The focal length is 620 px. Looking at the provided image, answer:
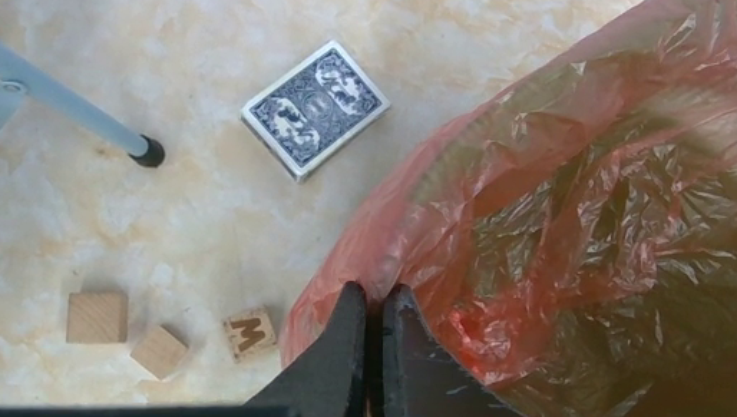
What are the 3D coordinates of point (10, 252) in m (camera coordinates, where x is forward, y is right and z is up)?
(0.400, -0.230, -0.029)

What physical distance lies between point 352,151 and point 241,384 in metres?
0.184

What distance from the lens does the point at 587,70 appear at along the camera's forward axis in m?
0.168

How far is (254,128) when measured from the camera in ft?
1.433

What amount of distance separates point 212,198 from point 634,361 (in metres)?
0.287

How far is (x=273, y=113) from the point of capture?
439 millimetres

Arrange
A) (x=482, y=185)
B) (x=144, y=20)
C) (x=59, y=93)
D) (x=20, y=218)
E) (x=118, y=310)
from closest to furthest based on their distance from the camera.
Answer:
(x=482, y=185), (x=59, y=93), (x=118, y=310), (x=20, y=218), (x=144, y=20)

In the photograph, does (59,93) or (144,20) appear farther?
(144,20)

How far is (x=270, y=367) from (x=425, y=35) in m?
0.283

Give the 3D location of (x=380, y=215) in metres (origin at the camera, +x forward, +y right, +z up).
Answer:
(0.145, 0.003, -0.002)

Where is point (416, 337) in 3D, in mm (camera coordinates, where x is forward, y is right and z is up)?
(109, 8, -23)

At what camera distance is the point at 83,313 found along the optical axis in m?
0.376

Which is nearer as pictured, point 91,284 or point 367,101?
point 91,284

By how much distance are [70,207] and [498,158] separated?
34.3cm

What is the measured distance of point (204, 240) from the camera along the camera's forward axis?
16.86 inches

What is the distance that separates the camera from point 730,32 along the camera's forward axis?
18.7cm

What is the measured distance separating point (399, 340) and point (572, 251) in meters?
0.211

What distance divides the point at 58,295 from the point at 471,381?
0.379 m

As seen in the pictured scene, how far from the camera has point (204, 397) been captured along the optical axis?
40.7 cm

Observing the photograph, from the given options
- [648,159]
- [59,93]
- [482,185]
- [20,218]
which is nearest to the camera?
[482,185]

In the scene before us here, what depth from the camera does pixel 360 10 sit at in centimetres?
49.1

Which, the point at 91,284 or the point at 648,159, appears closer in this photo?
the point at 648,159

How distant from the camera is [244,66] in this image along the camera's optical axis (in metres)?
0.461
